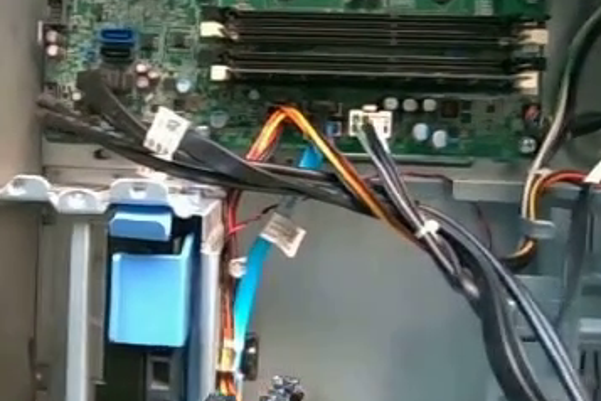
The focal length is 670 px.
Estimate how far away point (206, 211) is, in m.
0.218
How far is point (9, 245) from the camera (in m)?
0.309
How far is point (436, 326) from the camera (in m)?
0.341
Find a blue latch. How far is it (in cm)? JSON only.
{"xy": [150, 283], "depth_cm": 19.2}
